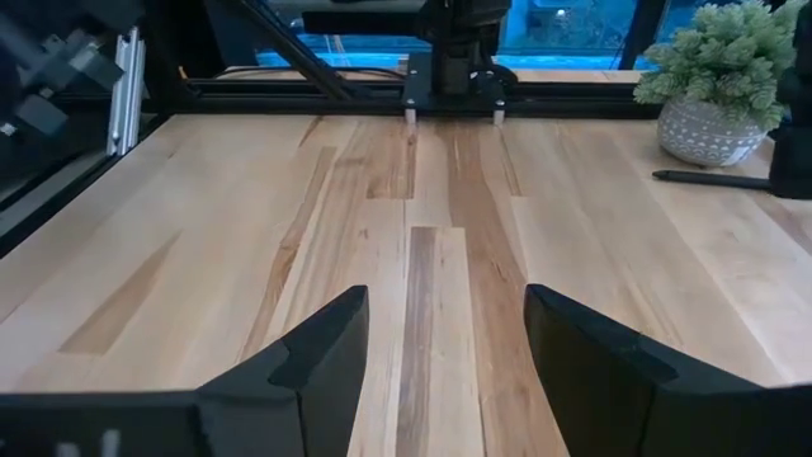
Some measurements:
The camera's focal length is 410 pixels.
What's the approach-axis offset to the dark pen at [711, 180] from the fingertips?
Answer:
283 millimeters
